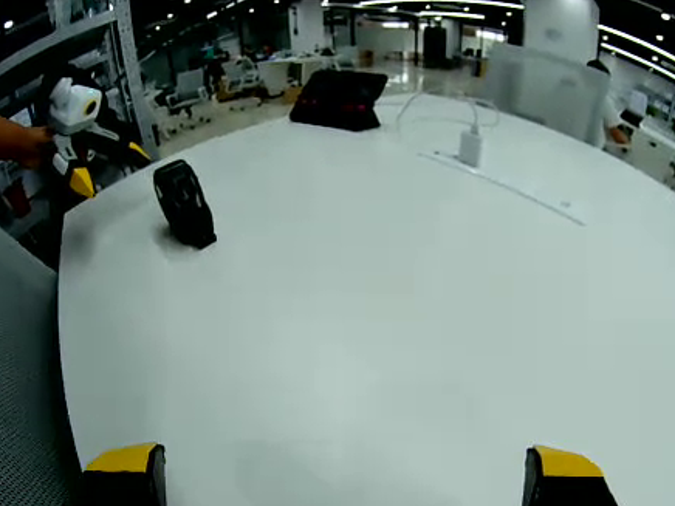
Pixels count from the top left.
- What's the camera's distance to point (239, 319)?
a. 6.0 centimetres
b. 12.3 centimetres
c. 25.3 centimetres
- c
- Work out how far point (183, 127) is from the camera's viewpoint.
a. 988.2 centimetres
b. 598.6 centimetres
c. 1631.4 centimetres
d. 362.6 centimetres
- d
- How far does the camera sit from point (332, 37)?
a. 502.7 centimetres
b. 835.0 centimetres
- a
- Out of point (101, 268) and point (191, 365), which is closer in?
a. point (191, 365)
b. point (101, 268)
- a
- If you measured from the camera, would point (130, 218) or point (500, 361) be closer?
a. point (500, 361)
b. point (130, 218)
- a
